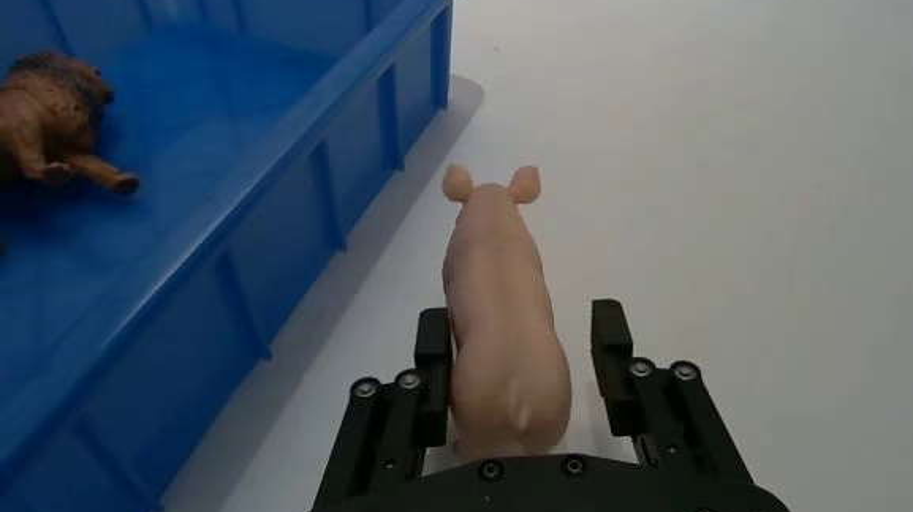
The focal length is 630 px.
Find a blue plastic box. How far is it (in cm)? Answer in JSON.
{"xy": [269, 40], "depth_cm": 32.4}
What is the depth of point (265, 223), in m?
0.173
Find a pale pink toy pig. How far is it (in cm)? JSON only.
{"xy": [511, 372], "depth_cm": 15.1}
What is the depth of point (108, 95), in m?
0.260
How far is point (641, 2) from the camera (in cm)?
39.9
